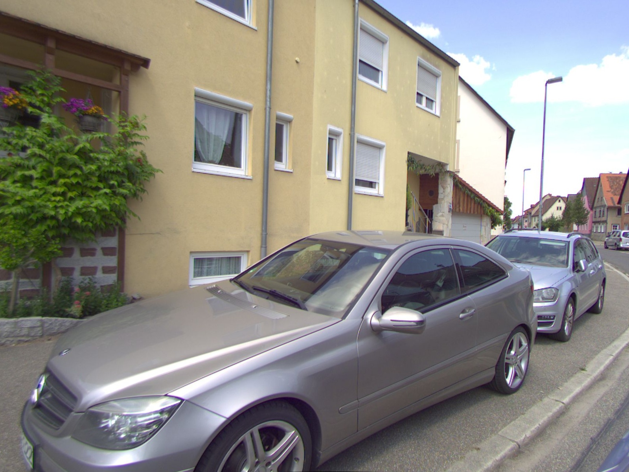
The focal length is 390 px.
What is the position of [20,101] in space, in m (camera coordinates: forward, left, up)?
(4.82, 3.51, 1.55)

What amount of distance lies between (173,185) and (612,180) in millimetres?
80618

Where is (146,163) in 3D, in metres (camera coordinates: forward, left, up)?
(6.04, 2.54, 1.06)

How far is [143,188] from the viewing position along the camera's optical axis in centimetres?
610

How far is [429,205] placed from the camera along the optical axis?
558 inches

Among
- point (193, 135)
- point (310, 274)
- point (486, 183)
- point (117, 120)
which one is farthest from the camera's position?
point (486, 183)

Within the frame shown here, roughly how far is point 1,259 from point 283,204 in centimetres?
466

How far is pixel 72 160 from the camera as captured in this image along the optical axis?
16.2 feet

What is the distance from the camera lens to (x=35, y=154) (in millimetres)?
4973

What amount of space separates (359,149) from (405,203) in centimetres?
238

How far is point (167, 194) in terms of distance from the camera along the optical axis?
252 inches

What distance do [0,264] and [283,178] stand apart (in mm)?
4787

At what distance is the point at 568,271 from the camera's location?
5.47m

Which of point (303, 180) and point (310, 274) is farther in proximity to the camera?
point (303, 180)

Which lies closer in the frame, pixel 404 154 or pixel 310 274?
pixel 310 274

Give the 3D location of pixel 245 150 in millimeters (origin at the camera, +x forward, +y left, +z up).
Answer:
(7537, 1317, 1586)

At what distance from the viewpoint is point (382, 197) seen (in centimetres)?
1044

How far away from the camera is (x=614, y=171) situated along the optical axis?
6639 centimetres

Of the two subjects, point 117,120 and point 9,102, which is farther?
point 117,120

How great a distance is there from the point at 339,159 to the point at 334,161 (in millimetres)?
126

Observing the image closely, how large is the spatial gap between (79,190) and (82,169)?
0.32 m

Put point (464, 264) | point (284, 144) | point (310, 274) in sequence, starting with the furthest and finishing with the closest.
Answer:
point (284, 144) > point (310, 274) > point (464, 264)

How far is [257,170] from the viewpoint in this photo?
757 cm
